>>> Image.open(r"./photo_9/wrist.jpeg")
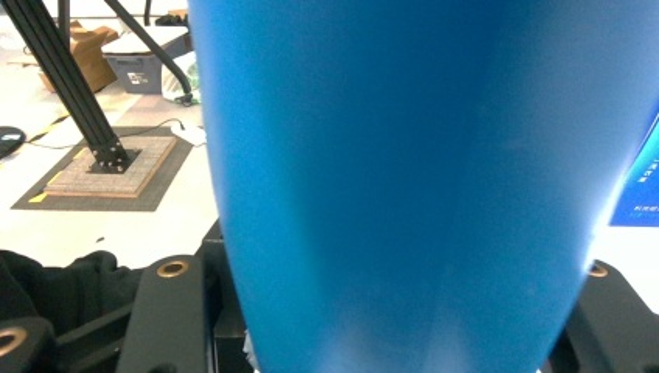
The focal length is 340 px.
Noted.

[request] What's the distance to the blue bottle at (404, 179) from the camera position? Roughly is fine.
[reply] Roughly 4 cm.
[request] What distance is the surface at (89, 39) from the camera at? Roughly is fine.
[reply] Roughly 204 cm.
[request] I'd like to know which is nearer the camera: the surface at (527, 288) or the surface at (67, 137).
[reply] The surface at (527, 288).
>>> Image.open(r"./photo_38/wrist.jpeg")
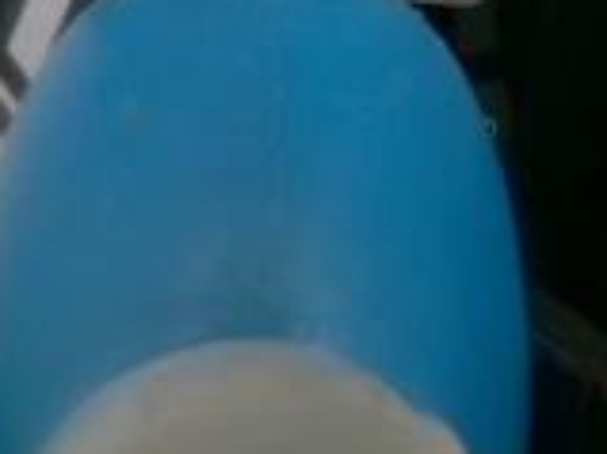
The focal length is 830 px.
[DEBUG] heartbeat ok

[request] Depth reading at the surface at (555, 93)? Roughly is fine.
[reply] Roughly 49 cm.
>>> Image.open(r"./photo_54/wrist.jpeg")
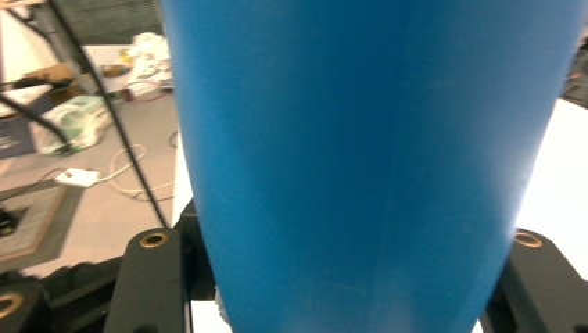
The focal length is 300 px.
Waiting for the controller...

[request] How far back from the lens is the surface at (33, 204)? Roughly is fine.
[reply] Roughly 146 cm.
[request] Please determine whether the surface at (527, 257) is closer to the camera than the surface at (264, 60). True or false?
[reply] False.
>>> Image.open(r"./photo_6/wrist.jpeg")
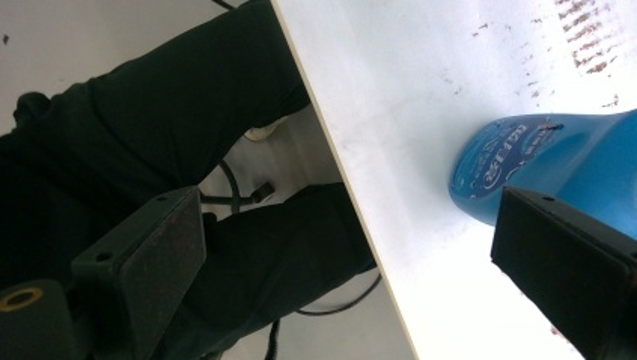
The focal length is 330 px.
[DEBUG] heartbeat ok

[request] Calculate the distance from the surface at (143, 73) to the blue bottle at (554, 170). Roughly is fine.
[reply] Roughly 44 cm.
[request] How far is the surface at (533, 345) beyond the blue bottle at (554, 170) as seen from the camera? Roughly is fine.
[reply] Roughly 15 cm.
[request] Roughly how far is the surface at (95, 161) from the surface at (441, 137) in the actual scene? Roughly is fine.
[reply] Roughly 38 cm.
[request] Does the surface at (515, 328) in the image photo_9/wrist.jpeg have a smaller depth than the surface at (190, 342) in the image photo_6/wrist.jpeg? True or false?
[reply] True.
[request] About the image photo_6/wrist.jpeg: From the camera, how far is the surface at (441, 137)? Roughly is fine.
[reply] Roughly 30 cm.
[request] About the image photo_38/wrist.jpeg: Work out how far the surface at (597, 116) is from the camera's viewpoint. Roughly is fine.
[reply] Roughly 49 cm.
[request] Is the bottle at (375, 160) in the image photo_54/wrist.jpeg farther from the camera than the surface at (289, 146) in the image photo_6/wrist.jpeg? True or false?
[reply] False.
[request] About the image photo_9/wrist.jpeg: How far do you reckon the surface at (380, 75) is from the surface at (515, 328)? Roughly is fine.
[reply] Roughly 5 cm.
